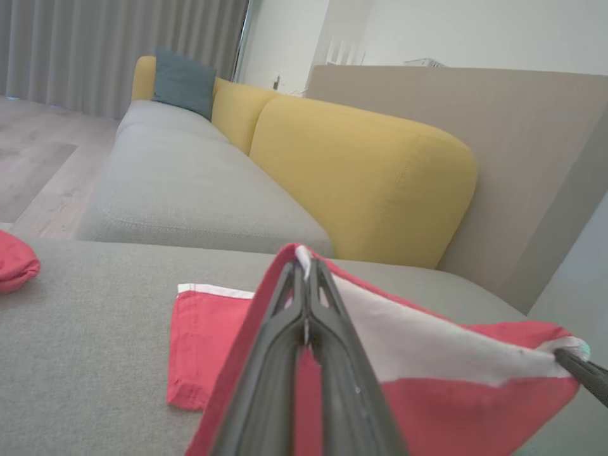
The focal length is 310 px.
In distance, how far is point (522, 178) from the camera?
76.8 centimetres

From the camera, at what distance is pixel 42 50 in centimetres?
275.0

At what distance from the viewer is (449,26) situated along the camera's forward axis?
4.494 ft

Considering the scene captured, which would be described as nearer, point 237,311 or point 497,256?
point 237,311

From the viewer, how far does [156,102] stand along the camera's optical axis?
94.21 inches

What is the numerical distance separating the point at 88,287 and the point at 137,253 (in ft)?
0.326

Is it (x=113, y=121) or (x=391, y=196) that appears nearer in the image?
(x=391, y=196)

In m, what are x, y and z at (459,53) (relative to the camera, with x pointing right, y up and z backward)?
(0.656, 0.737, -1.311)

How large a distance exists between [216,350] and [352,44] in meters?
2.067

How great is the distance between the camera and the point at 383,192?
761mm

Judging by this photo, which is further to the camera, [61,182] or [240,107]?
[240,107]

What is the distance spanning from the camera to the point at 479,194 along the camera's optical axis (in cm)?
86.2

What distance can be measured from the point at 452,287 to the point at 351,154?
0.446 metres

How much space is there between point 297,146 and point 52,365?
105.2 centimetres

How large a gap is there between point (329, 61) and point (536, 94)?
130.9cm

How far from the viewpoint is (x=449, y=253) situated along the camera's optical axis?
2.997ft

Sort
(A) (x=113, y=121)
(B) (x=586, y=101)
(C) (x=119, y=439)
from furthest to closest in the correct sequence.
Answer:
(A) (x=113, y=121), (B) (x=586, y=101), (C) (x=119, y=439)

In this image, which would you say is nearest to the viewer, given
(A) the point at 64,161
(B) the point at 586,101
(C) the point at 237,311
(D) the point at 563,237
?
(C) the point at 237,311

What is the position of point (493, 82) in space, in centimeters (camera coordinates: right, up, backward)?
(53.4, 41.2, -87.1)

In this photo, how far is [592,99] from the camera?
2.167ft

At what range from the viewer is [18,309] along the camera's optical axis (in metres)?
0.261

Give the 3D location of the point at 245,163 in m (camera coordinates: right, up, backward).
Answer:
(-0.239, 0.265, -1.275)

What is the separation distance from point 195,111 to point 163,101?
241 millimetres
